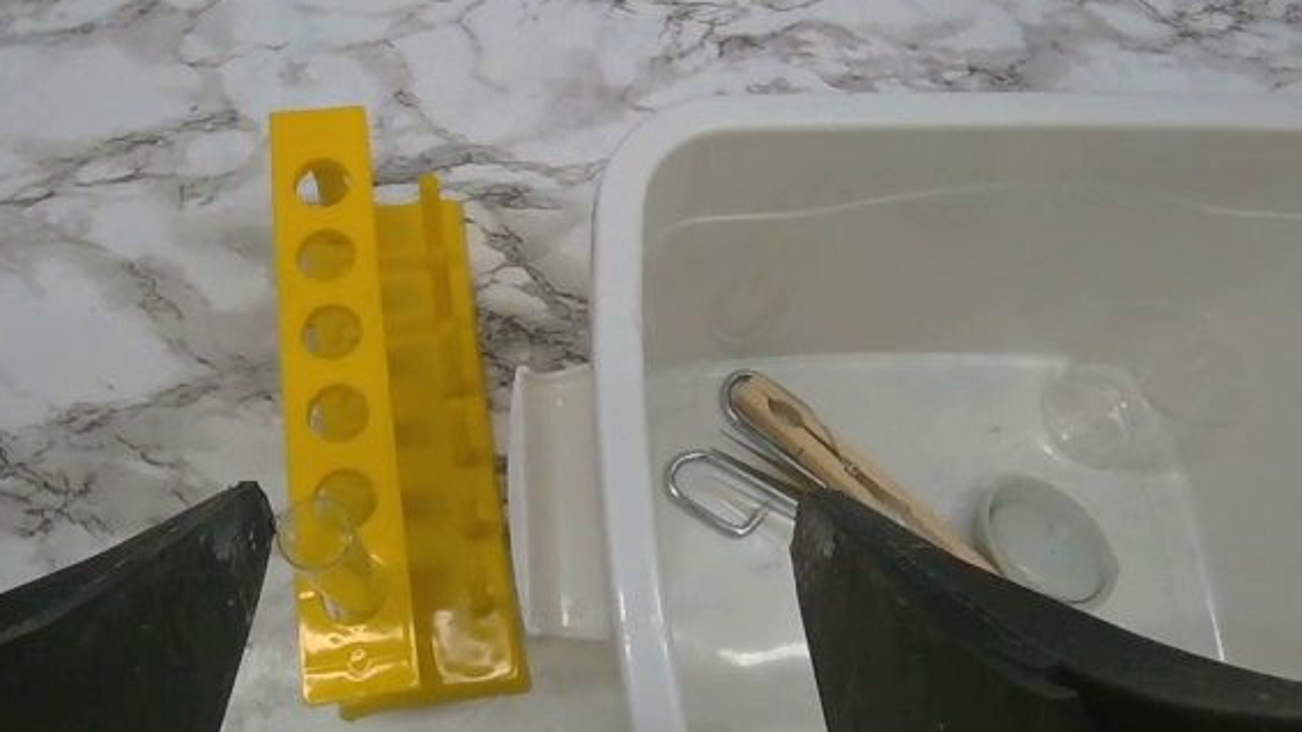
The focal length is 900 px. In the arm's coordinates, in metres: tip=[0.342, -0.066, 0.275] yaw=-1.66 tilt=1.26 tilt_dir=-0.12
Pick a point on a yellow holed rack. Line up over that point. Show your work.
Yellow holed rack: at (389, 440)
Where the gripper would land: (501, 663)
Offset right in the image: about -0.043 m
Offset up in the image: about 0.068 m
Image right, in the arm's axes = (cos(yaw), sin(yaw)) = (cos(-1.66), sin(-1.66)) = (-0.089, -0.996)
Image up, in the arm's axes = (-sin(yaw), cos(yaw)) = (0.996, -0.089)
Move = offset right * image right + offset up * image up = -0.043 * (-0.089, -0.996) + 0.068 * (0.996, -0.089) = (0.072, 0.037) m
New position = tip + move = (0.342, -0.066) + (0.072, 0.037) = (0.414, -0.029) m
Length of the move = sqrt(0.072^2 + 0.037^2) = 0.081 m
Lined up to begin with (within 0.02 m)? 0.081 >= 0.02, so no
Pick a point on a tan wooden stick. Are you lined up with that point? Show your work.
Tan wooden stick: at (783, 417)
Where the gripper would land: (501, 663)
Offset right in the image: about 0.128 m
Offset up in the image: about 0.112 m
Image right, in the arm's axes = (cos(yaw), sin(yaw)) = (cos(-1.66), sin(-1.66)) = (-0.089, -0.996)
Image up, in the arm's axes = (-sin(yaw), cos(yaw)) = (0.996, -0.089)
Move = offset right * image right + offset up * image up = 0.128 * (-0.089, -0.996) + 0.112 * (0.996, -0.089) = (0.100, -0.137) m
New position = tip + move = (0.342, -0.066) + (0.100, -0.137) = (0.442, -0.203) m
Length of the move = sqrt(0.100^2 + (-0.137)^2) = 0.170 m
Lined up (within 0.02 m)? 0.170 >= 0.02, so no
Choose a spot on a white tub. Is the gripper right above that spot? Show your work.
White tub: at (905, 256)
Where the gripper would land: (501, 663)
Offset right in the image: about 0.152 m
Offset up in the image: about 0.146 m
Image right, in the arm's axes = (cos(yaw), sin(yaw)) = (cos(-1.66), sin(-1.66)) = (-0.089, -0.996)
Image up, in the arm's axes = (-sin(yaw), cos(yaw)) = (0.996, -0.089)
Move = offset right * image right + offset up * image up = 0.152 * (-0.089, -0.996) + 0.146 * (0.996, -0.089) = (0.132, -0.164) m
New position = tip + move = (0.342, -0.066) + (0.132, -0.164) = (0.474, -0.230) m
Length of the move = sqrt(0.132^2 + (-0.164)^2) = 0.211 m
Lined up (within 0.02 m)? 0.211 >= 0.02, so no
